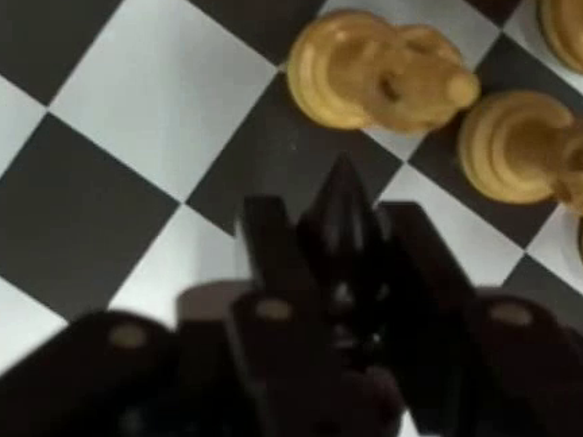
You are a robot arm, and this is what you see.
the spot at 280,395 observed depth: 10.3 cm.
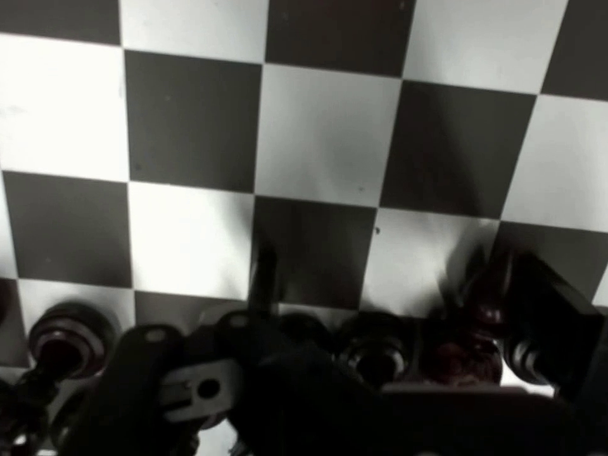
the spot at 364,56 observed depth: 13.0 cm.
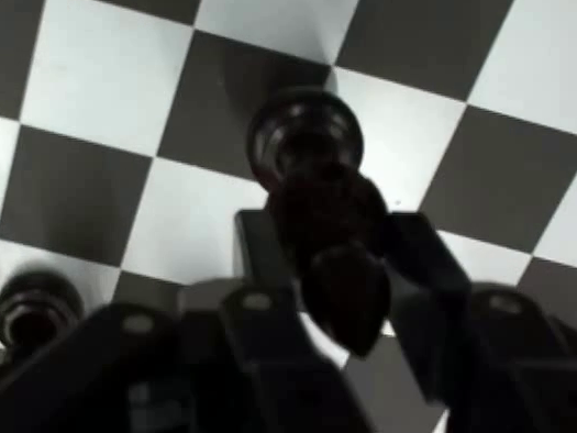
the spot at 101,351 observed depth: 11.1 cm.
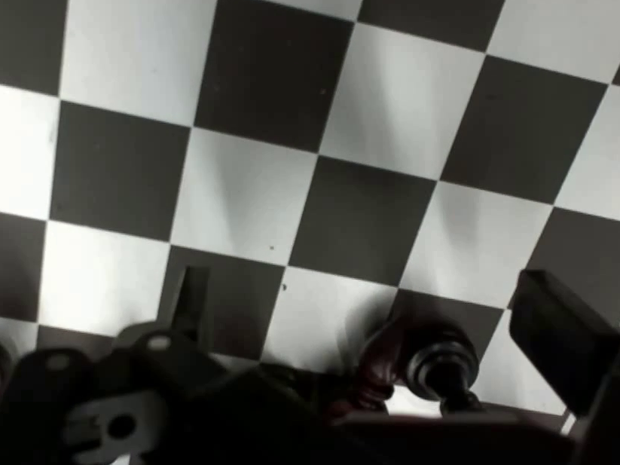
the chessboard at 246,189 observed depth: 17.4 cm.
